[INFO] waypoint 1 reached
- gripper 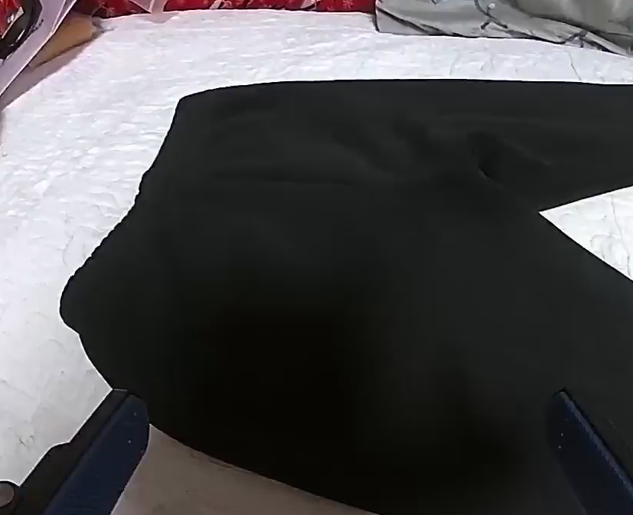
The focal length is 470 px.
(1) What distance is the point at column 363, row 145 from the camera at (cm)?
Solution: 30.3
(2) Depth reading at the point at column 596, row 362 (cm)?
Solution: 18.7
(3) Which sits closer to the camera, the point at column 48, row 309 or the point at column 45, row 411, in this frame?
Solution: point at column 45, row 411
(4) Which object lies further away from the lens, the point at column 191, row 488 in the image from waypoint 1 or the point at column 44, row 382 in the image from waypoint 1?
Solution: point at column 44, row 382 in the image from waypoint 1
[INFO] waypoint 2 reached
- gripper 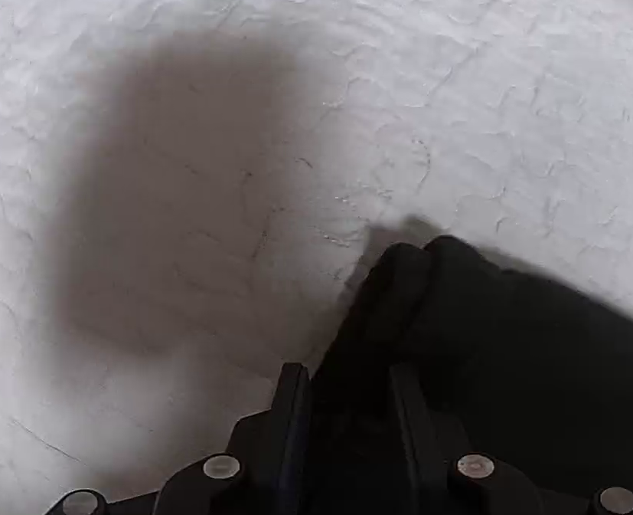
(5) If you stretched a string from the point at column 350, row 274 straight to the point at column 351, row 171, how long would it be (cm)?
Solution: 4.4
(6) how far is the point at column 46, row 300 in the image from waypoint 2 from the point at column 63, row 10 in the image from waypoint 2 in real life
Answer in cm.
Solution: 16.6
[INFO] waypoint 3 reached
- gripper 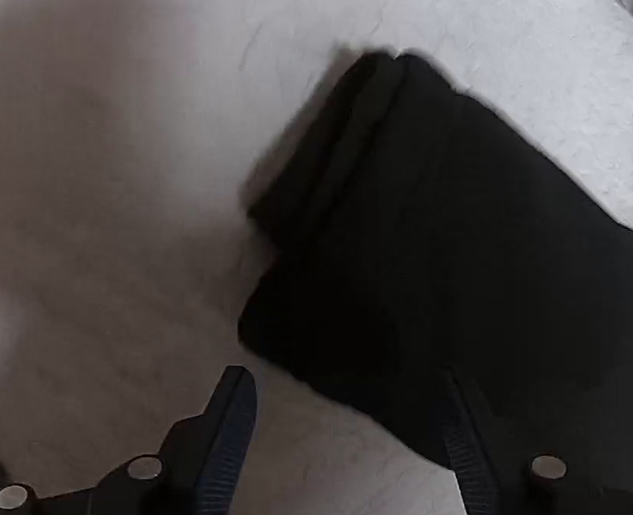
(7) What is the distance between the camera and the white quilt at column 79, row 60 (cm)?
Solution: 15.6
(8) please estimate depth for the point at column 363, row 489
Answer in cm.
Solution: 18.9
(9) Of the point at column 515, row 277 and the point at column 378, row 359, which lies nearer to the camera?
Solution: point at column 378, row 359
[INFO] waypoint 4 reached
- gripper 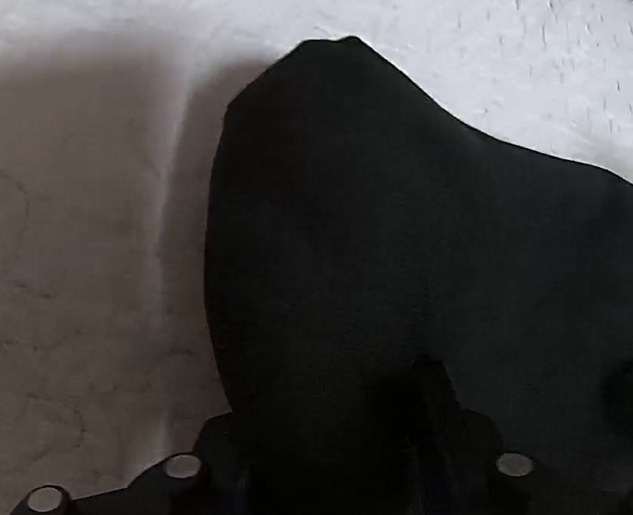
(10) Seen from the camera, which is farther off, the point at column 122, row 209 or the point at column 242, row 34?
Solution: point at column 242, row 34
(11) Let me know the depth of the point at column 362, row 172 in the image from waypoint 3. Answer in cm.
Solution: 19.1
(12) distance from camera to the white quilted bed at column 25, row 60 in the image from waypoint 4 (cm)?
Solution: 13.0
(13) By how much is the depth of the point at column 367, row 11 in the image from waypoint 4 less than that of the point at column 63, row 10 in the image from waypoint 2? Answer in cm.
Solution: 3.6
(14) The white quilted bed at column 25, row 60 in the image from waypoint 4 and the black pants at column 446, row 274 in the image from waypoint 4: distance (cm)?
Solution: 15.7
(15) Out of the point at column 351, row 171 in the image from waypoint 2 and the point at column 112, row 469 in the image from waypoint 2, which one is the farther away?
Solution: point at column 351, row 171 in the image from waypoint 2
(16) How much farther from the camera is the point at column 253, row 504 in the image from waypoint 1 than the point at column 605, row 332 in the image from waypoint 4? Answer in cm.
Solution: 4.5
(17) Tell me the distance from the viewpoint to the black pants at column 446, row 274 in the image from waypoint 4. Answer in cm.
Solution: 12.9
